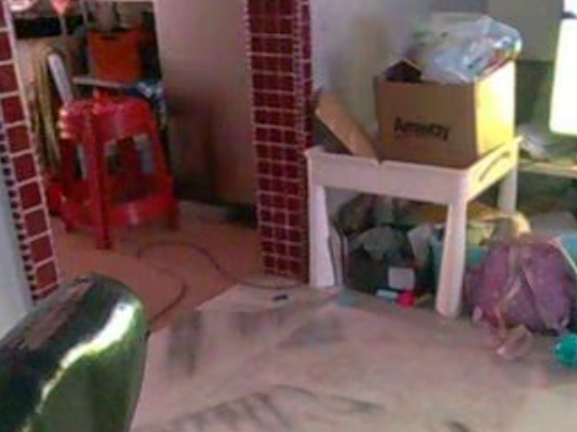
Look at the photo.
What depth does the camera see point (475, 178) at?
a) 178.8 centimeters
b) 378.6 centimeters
a
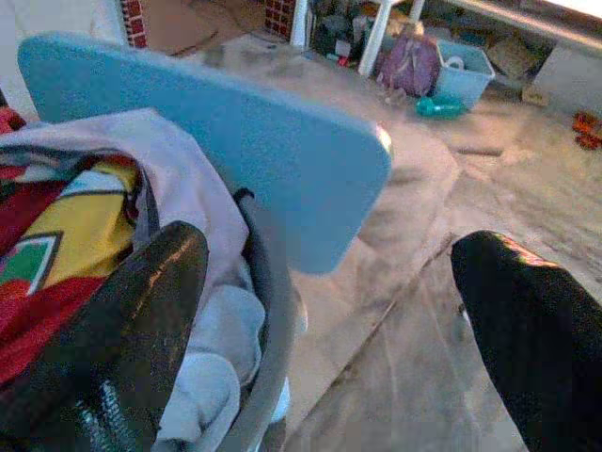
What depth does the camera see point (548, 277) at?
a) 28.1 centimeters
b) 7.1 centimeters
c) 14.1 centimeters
b
